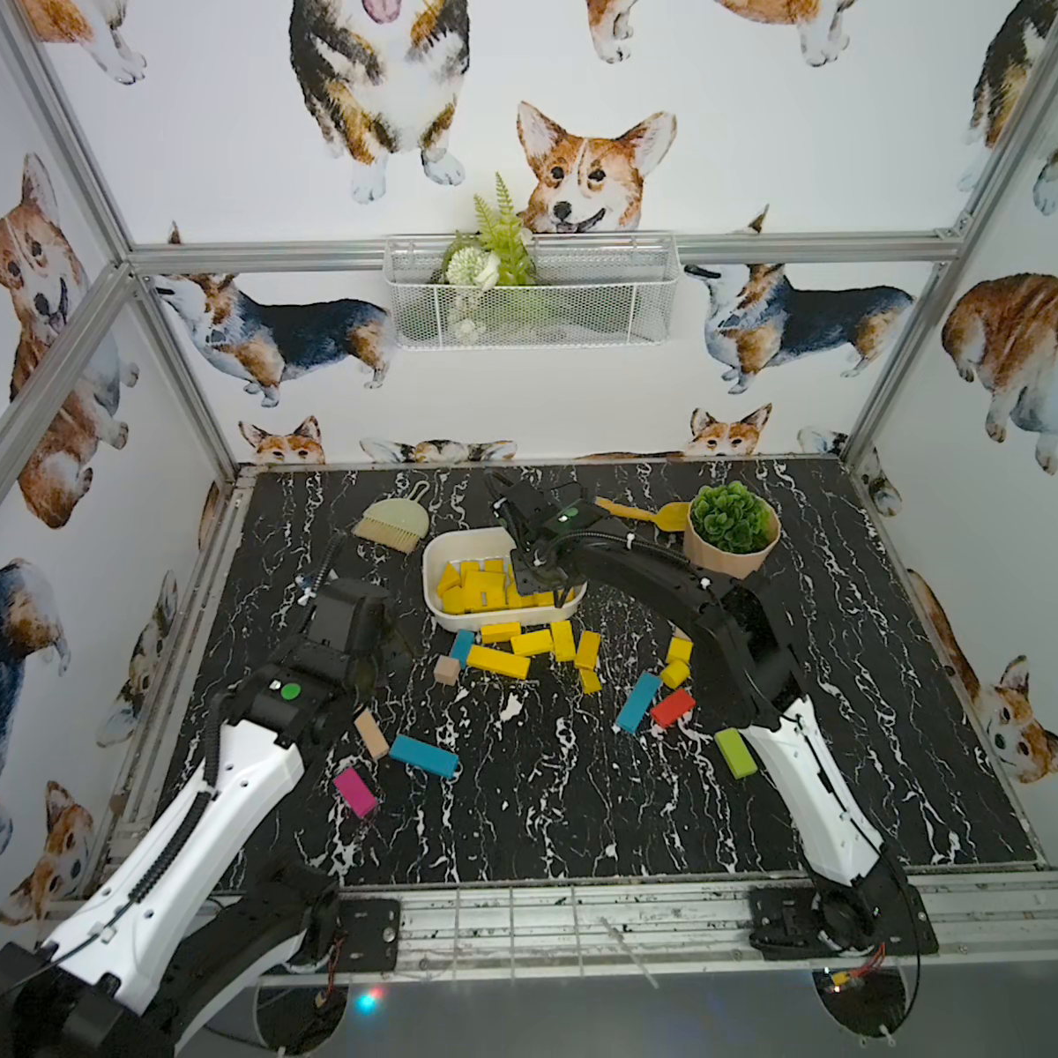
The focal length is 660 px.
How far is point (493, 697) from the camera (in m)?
0.94
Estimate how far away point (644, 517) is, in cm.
114.9
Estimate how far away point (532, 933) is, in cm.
76.8
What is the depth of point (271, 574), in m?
1.09
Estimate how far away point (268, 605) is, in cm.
105.6
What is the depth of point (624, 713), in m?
0.92
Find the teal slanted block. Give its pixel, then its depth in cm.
(637, 701), 92.9 cm
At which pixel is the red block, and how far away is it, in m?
(670, 711), 0.927 m
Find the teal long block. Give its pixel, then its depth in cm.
(429, 757), 88.0 cm
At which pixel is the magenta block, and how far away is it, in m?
(349, 784), 0.861 m
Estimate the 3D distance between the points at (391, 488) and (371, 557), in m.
0.16
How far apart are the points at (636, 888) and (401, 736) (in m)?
0.35
